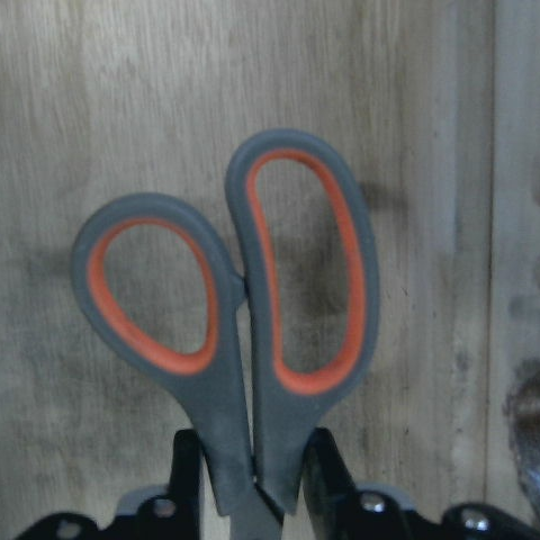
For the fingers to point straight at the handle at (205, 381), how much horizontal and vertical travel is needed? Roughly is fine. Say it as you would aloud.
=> Left one centimetre, then up three centimetres.
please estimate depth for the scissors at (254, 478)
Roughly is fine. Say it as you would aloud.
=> Fifteen centimetres.
